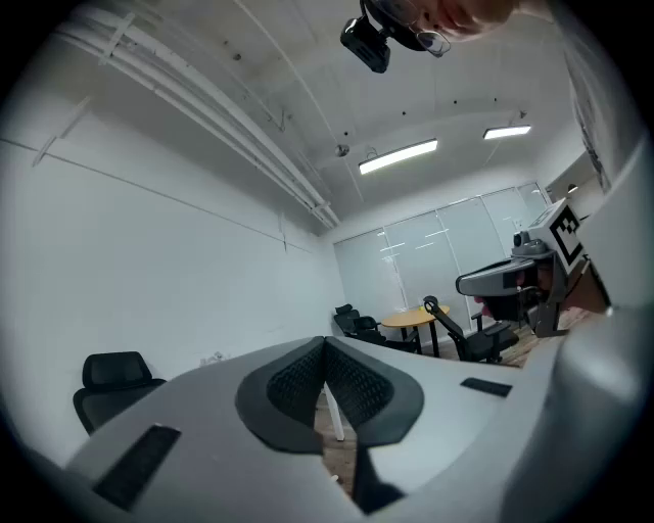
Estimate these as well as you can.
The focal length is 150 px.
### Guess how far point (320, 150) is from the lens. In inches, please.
Close to 89.0 in.

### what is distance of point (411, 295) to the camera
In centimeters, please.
Somewhere near 245.4 cm.

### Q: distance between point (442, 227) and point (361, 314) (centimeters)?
Looks like 221.0 cm.

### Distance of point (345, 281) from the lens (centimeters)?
297.7 cm.

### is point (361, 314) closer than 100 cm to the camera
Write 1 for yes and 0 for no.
0

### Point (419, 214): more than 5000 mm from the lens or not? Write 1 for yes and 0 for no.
0

